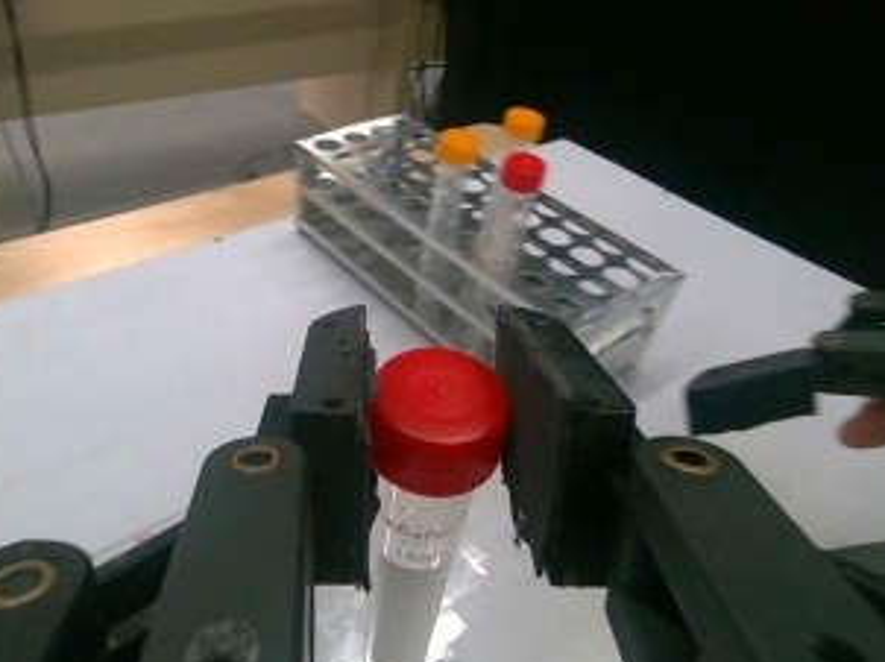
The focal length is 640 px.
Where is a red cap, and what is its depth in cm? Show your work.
Position in the image: (441, 402)
Edges: (439, 350), (439, 496)
Apparent size = 496 - 350 = 146 px
Actual size ~ 2.3 cm
Distance = focal length * actual size / apparent size = 640 * 2.3 / 146 = 10.1 cm
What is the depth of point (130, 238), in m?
0.492
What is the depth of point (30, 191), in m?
1.697
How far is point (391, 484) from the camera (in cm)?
9.6
